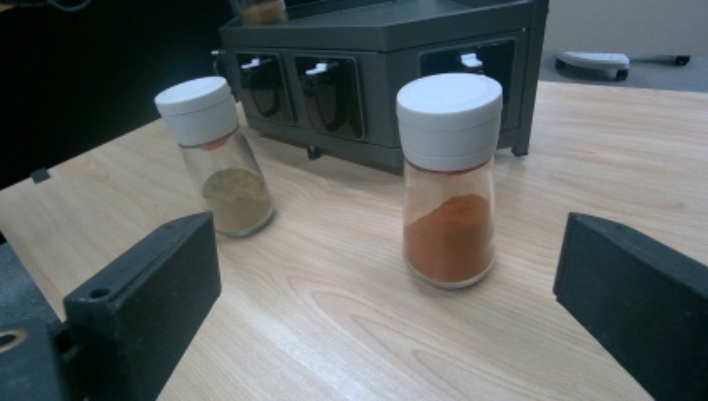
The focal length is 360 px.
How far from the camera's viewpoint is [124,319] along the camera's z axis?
0.197ft

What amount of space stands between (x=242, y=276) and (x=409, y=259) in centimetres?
14.4

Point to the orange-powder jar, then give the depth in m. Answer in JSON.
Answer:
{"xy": [450, 179], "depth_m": 0.214}

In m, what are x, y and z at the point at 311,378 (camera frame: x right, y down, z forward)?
(-0.026, 0.111, 0.227)

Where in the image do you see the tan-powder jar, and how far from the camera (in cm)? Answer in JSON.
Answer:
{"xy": [216, 154], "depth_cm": 30.8}

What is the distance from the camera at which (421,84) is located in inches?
8.72

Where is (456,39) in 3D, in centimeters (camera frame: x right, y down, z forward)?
(8.9, -13.9, 31.1)

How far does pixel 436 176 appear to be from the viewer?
21.5 centimetres

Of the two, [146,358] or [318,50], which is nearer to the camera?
[146,358]

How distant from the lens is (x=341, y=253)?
31.5 cm

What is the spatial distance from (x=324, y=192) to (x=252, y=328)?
17.0 centimetres

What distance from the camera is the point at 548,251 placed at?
11.09 inches

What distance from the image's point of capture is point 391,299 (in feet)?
0.87

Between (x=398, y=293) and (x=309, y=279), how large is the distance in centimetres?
7.3

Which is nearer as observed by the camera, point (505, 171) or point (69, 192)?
point (505, 171)

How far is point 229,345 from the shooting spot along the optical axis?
25.5 centimetres

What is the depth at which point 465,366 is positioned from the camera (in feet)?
0.72

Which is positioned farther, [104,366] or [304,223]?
[304,223]

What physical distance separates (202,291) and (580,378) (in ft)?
0.71
